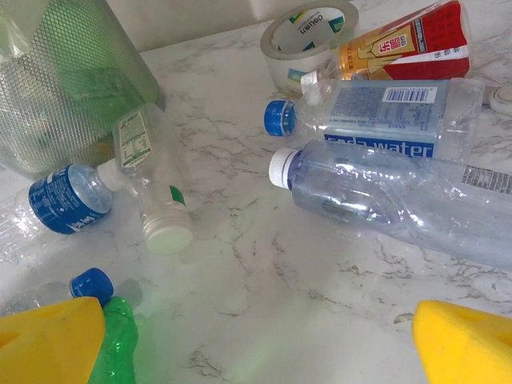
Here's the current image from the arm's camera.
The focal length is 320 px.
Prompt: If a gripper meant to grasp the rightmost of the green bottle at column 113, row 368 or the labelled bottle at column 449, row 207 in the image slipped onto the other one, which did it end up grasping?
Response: the green bottle

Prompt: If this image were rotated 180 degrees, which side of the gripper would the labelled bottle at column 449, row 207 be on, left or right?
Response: left

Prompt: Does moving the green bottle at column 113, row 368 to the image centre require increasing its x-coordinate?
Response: yes

